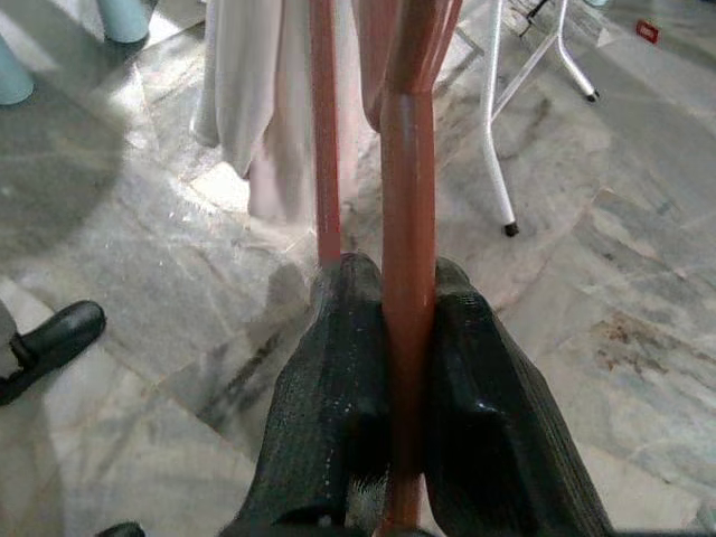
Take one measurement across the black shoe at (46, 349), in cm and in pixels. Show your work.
Real span ≈ 6.6 cm
Edge pixels: (32, 329), (59, 367)
Span in the image = √((59 - 32)² + (367 - 329)²) = 47 px
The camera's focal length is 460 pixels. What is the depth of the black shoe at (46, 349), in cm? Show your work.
Distance = focal length × real span / span in the image = 460 × 6.6 / 47 = 64.6 cm
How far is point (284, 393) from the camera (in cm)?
6.1
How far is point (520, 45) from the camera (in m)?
1.19
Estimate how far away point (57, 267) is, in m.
0.72
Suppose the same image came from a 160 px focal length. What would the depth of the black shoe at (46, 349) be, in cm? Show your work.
Distance = focal length × real span / span in the image = 160 × 6.6 / 47 = 22.5 cm
